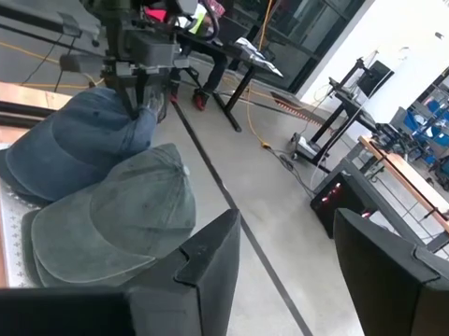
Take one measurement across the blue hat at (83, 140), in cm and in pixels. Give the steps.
True span ≈ 20.2 cm
Edge pixels: (14, 189), (126, 111)
Apparent span = √((126 − 14)² + (189 − 111)²) = 136 px
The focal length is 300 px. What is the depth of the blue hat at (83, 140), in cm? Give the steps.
Depth = focal length × true span ÷ apparent span = 300 × 20.2 ÷ 136 = 44.6 cm
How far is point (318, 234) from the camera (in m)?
2.901
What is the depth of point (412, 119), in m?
4.903
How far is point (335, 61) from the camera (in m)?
5.403
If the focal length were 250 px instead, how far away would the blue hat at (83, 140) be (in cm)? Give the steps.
Depth = focal length × true span ÷ apparent span = 250 × 20.2 ÷ 136 = 37.1 cm
